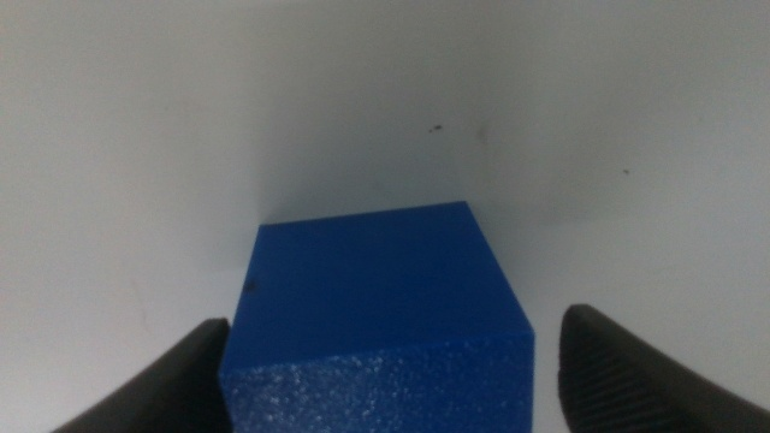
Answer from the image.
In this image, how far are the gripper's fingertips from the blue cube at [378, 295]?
23 mm
